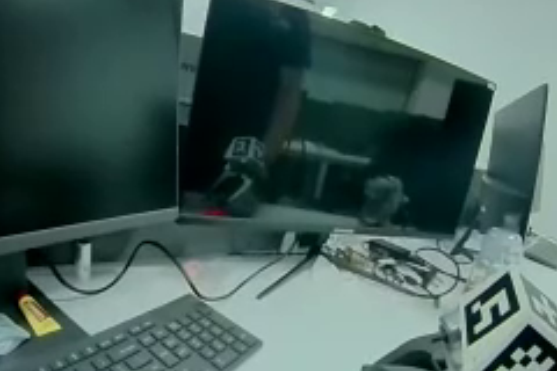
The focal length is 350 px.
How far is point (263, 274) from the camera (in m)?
0.646
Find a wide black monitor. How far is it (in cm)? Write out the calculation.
Location: (323, 126)
Opposite edges: (316, 231), (355, 23)
Size in the image = sqrt((355 - 316)**2 + (231 - 23)**2) = 212 px
Real size ~ 36.7 cm
Depth = focal length * real size / size in the image = 350 * 36.7 / 212 = 60.6 cm
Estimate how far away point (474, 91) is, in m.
0.657
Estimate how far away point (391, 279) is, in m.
0.709
